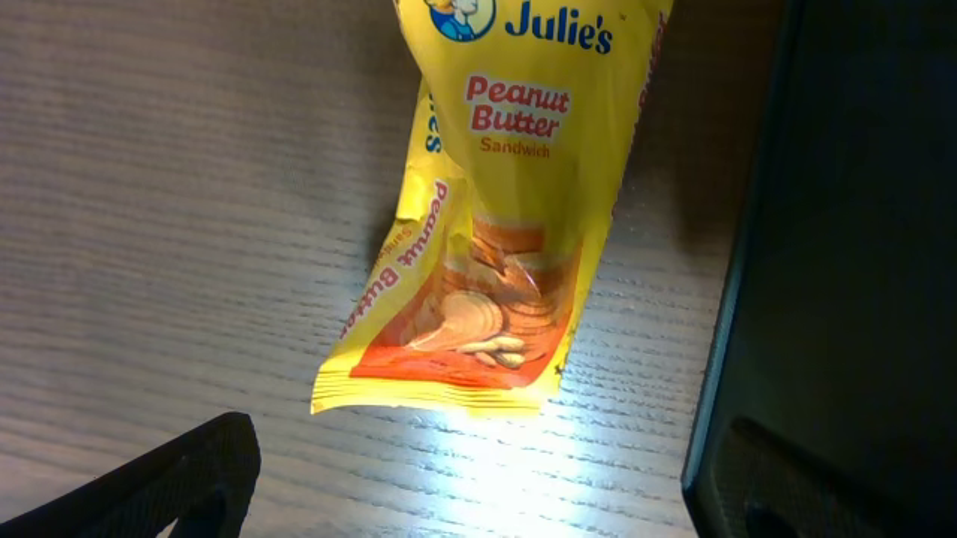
Query: I need to point straight at the packet. How much left/right, how much up/down?
(A) 1 centimeter to the right, 7 centimeters up (B) 1 centimeter to the right, 7 centimeters down
Result: (A)
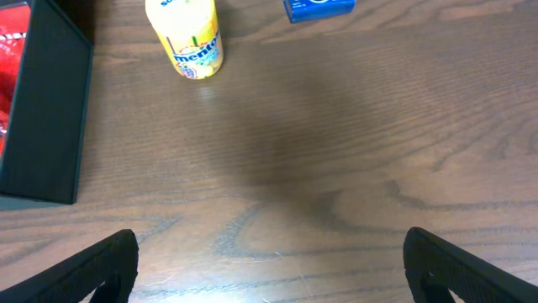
Query: I need to point straight at the bottle located at x=183, y=21. How much left/right, how much up/down?
(A) 7 centimeters to the right, 7 centimeters down (B) 7 centimeters to the left, 7 centimeters down (C) 7 centimeters to the left, 7 centimeters up (D) 7 centimeters to the right, 7 centimeters up
Result: (C)
